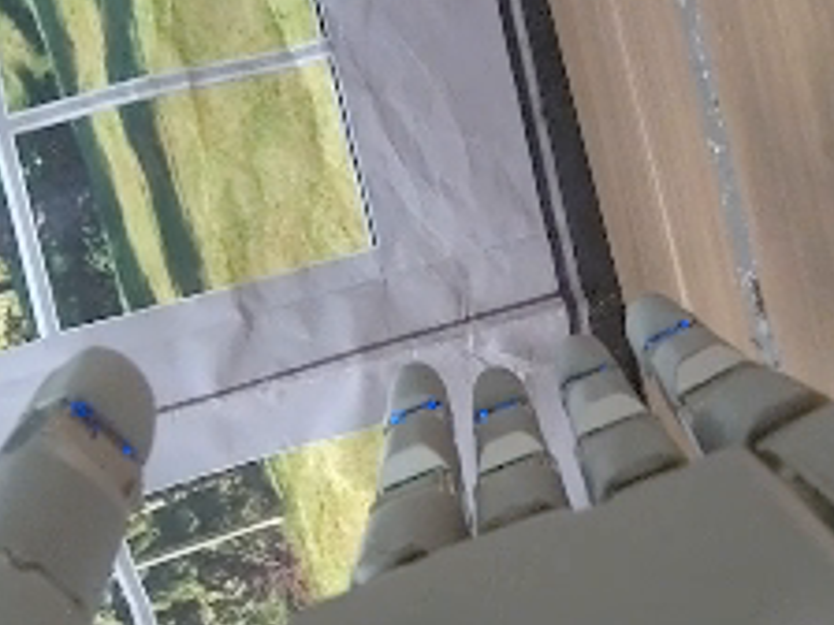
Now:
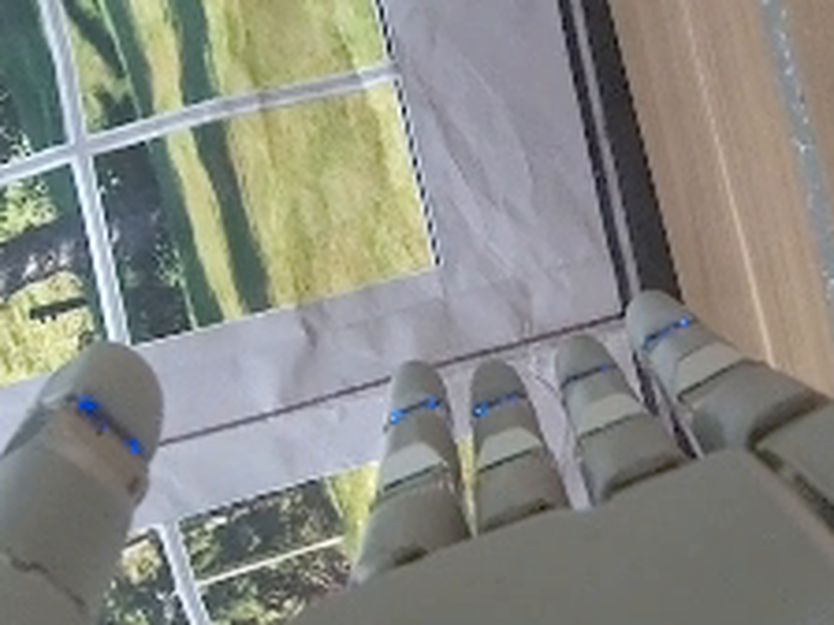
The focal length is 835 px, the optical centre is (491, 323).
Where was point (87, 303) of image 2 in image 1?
[13, 287]
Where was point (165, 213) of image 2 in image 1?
[93, 195]
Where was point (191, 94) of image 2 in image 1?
[117, 72]
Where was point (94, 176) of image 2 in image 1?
[17, 156]
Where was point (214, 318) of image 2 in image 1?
[146, 301]
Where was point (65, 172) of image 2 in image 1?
out of view
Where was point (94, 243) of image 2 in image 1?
[20, 226]
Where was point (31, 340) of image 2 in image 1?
out of view
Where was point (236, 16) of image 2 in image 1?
out of view
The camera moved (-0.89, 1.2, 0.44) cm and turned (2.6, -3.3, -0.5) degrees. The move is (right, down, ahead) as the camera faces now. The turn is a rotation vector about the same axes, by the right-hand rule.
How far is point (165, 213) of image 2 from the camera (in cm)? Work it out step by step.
In image 1: (93, 195)
Lens distortion: small, but non-square pixels can throw off triangulation
Depth ≈ 50.3 cm
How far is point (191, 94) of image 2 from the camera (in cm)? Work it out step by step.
In image 1: (117, 72)
Lens distortion: small, but non-square pixels can throw off triangulation
Depth ≈ 50.3 cm
